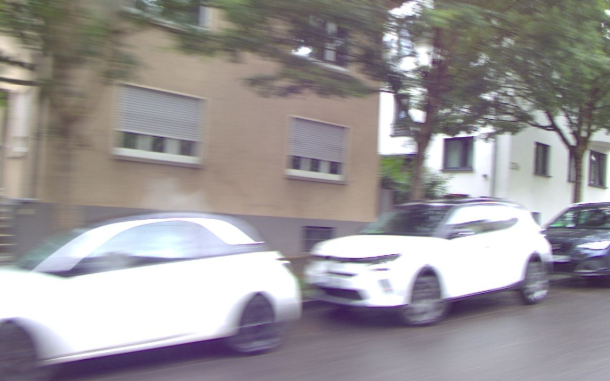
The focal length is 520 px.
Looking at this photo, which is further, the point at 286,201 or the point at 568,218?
the point at 286,201

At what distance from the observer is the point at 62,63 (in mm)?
6773

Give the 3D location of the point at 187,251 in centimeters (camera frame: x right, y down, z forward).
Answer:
(-117, 59, 511)

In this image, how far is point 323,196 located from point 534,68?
5855mm

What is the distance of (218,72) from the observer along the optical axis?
483 inches

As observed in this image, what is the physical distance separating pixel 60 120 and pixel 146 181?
14.2 feet

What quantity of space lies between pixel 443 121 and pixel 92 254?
1429 centimetres

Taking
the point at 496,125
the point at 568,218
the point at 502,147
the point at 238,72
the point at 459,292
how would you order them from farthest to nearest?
the point at 502,147 → the point at 496,125 → the point at 238,72 → the point at 568,218 → the point at 459,292

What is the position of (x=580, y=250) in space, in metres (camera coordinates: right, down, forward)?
(4.91, 1.03, 9.80)

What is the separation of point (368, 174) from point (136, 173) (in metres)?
7.00

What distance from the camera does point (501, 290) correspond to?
888cm

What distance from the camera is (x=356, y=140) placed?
15091 millimetres

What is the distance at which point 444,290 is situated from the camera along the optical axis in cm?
709

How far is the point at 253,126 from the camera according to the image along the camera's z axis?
12872mm

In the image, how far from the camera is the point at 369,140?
607 inches

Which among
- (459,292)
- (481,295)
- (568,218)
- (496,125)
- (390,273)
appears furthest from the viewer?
(496,125)

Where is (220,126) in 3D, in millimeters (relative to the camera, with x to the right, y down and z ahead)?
(-2027, -1454, 12303)

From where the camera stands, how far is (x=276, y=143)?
13323mm

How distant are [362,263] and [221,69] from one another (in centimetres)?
729

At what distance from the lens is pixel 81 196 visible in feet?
33.9

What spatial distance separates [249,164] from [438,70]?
4.85 metres

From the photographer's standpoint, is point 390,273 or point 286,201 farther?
point 286,201

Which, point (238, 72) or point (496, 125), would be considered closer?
point (238, 72)
